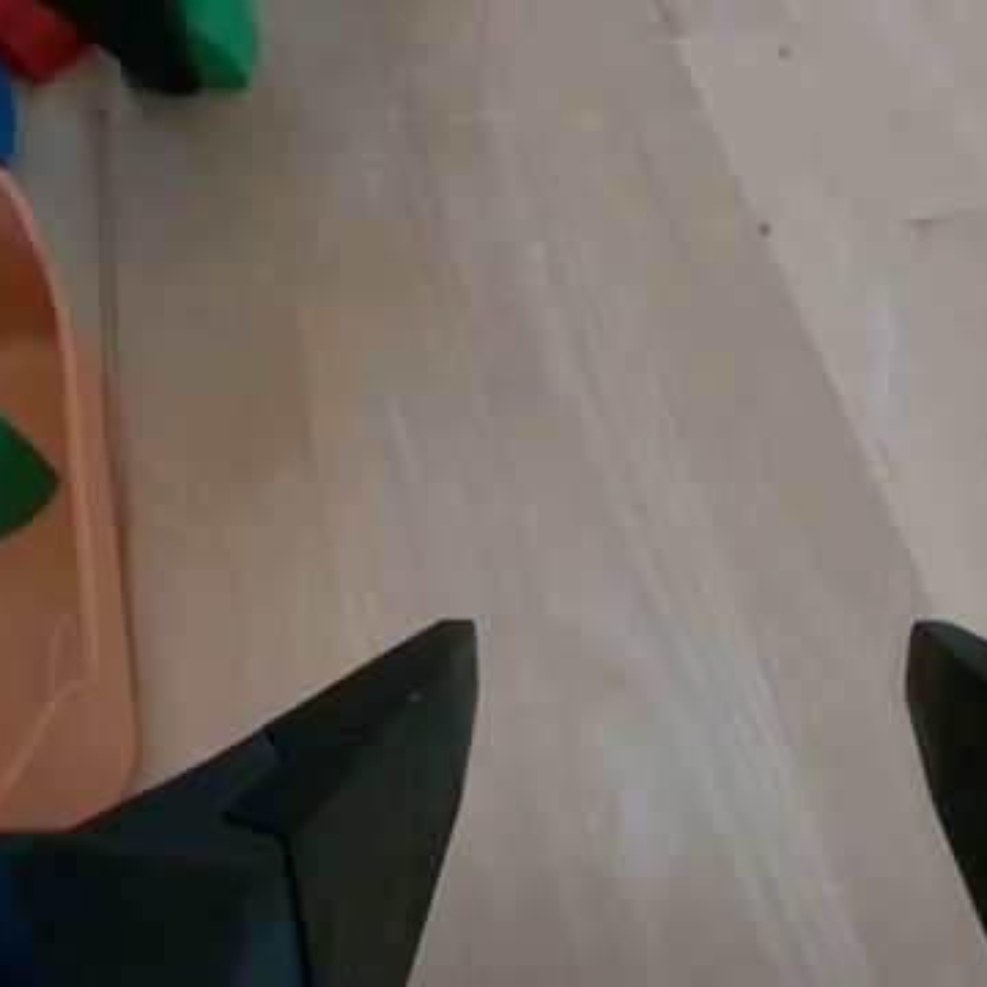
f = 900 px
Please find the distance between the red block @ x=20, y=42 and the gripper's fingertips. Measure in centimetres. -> 29.8 cm
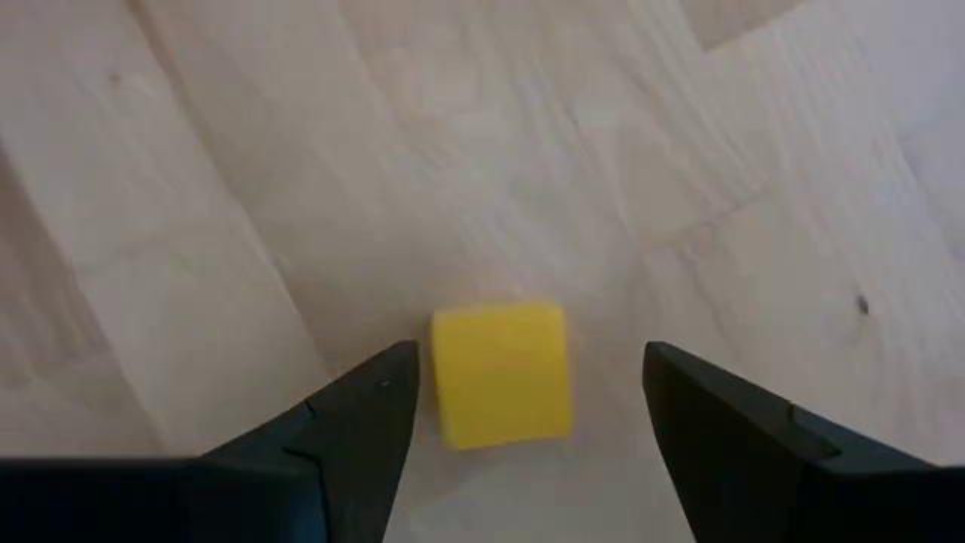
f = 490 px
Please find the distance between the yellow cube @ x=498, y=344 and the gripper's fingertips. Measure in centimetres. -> 1.4 cm
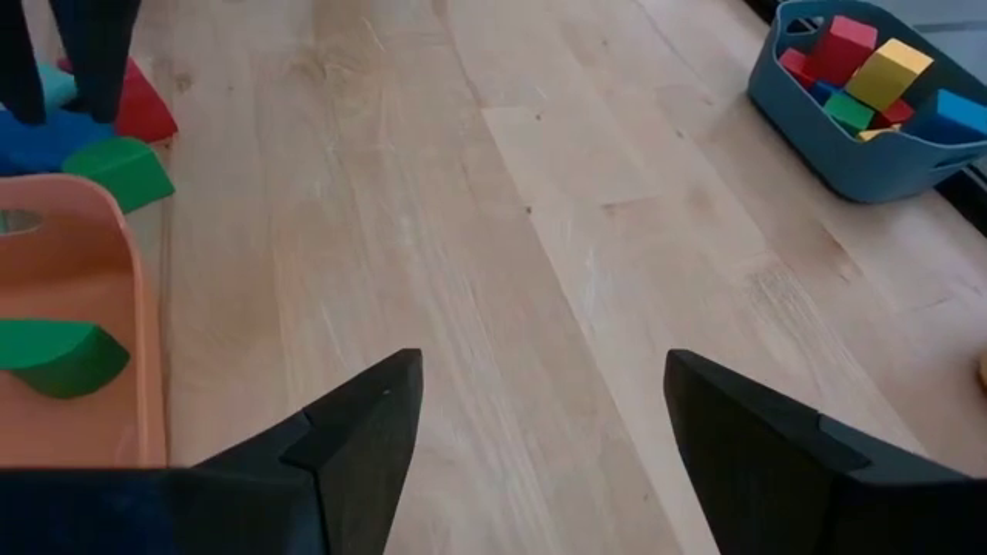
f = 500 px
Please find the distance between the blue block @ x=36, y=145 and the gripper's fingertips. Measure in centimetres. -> 28.7 cm
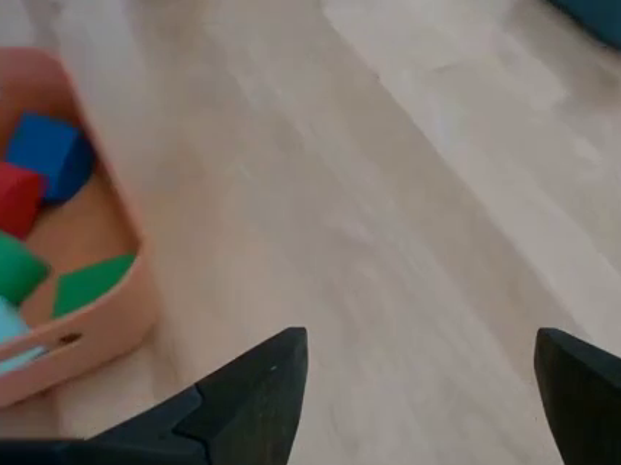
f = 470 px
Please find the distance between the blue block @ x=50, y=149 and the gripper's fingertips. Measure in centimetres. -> 22.5 cm
